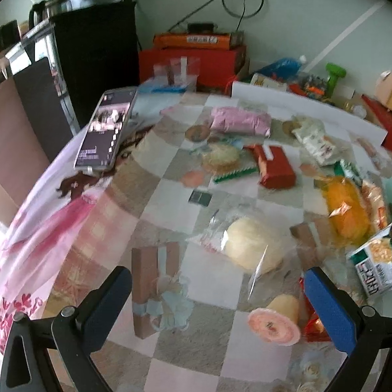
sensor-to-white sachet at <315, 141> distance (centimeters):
29.1
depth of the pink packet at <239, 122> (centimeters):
30.4
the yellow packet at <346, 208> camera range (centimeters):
18.0
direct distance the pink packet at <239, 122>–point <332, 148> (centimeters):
16.4
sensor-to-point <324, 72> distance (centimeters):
51.8
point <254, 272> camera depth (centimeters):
15.9
